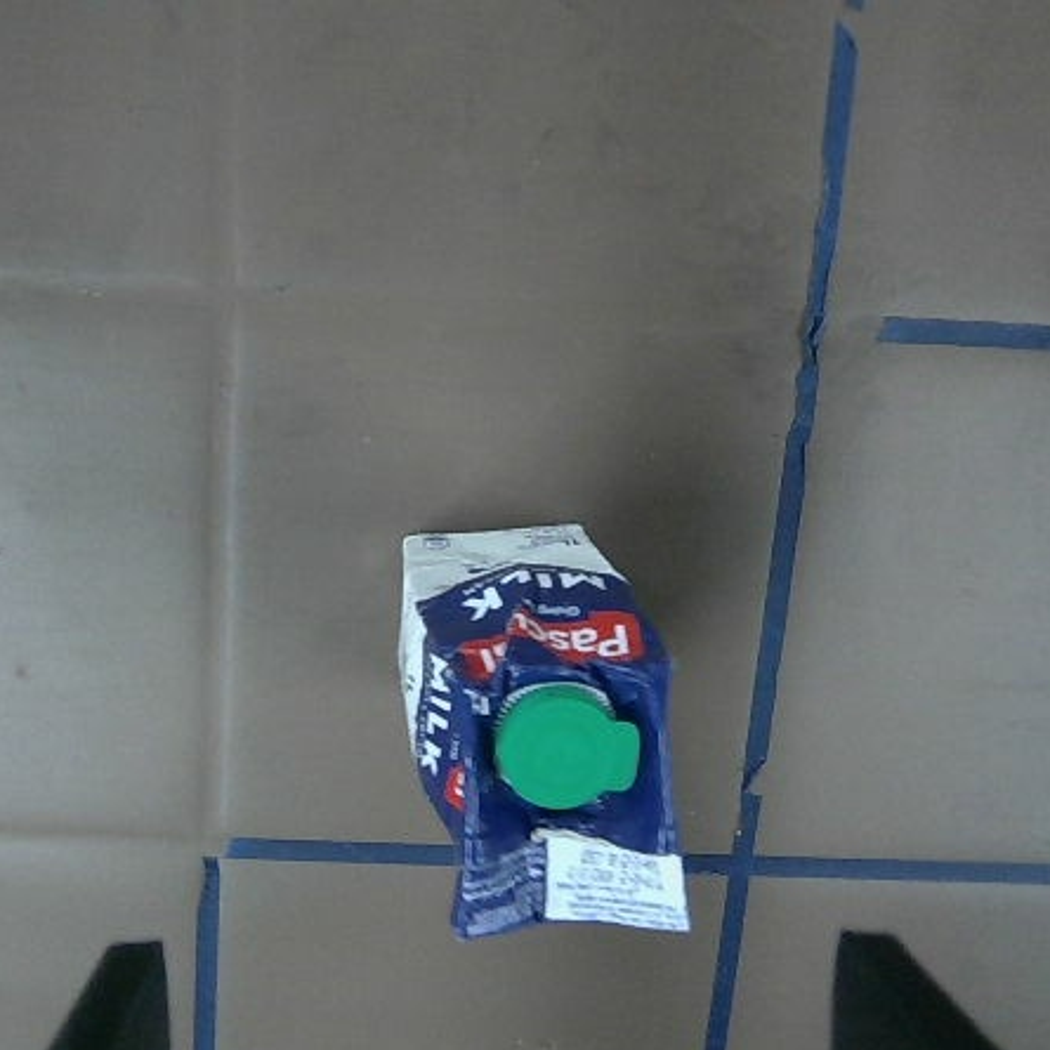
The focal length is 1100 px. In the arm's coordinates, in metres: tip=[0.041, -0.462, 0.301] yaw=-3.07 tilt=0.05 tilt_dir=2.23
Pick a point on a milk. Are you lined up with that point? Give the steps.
Milk: at (550, 735)
Where the gripper would land: (447, 716)
Error right in the picture ≈ 0.026 m
Error up in the picture ≈ -0.003 m
Picture right, in the arm's axes = (cos(yaw), sin(yaw)) = (cos(-3.07), sin(-3.07)) = (-0.997, -0.072)
Picture up, in the arm's axes = (-sin(yaw), cos(yaw)) = (0.072, -0.997)
Move = error right * picture right + error up * picture up = 0.026 * (-0.997, -0.072) + (-0.003) * (0.072, -0.997) = (-0.026, 0.001) m
Target = tip + move = (0.041, -0.462) + (-0.026, 0.001) = (0.015, -0.461) m
Length of the move = sqrt((-0.026)^2 + 0.001^2) = 0.026 m
Lined up (within 0.02 m)? 0.026 >= 0.02, so no
